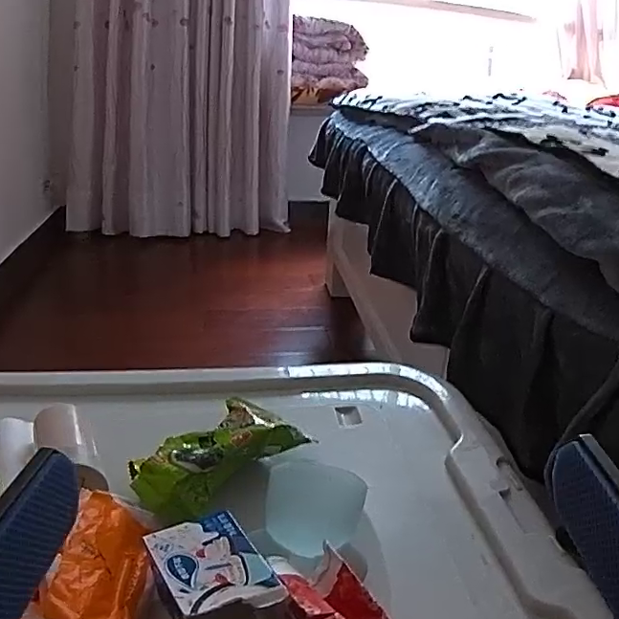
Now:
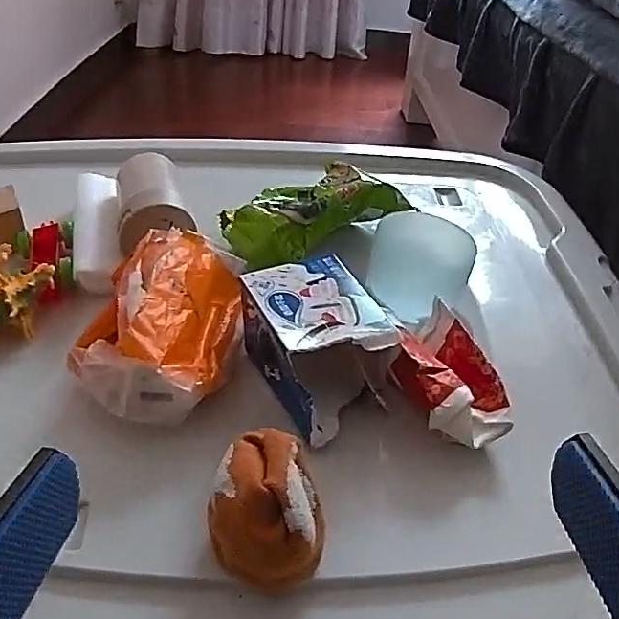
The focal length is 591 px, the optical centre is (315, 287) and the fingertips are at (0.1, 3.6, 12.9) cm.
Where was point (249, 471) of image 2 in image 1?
out of view
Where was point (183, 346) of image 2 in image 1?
[98, 604]
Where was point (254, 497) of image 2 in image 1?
out of view
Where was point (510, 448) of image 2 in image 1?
out of view
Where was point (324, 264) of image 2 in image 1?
[218, 522]
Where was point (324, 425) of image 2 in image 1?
out of view
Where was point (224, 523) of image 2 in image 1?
out of view
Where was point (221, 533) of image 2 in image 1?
out of view
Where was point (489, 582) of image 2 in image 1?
out of view
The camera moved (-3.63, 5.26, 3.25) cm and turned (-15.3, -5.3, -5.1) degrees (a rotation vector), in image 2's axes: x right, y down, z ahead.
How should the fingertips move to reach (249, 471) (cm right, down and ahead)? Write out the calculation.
In image 1: out of view, so can't triangulate
Depth by eye ≈ 19.8 cm
Right of the camera ≈ -2.3 cm
Down from the camera ≈ 6.4 cm
Offset = (right, down, depth) - fingertips = (-2.3, 6.4, 19.8) - (0.1, 3.6, 12.9) = (-2.4, 2.8, 6.9) cm
Would closing now pinch that exact spot? no
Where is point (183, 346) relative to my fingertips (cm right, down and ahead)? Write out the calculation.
In image 1: (98, 604)
Lens distortion: too large to triangulate
Depth by eye ≈ 26.8 cm
Right of the camera = (x - centre x) * depth / focal length = (183 - 315) * 26.8 / 591 = -6.0 cm
Down from the camera = (y - centre y) * depth / focal length = (346 - 287) * 26.8 / 591 = 2.7 cm
Offset = (right, down, depth) - fingertips = (-6.0, 2.7, 26.8) - (0.1, 3.6, 12.9) = (-6.1, -0.9, 13.9) cm
Would closing now pinch that exact spot? no
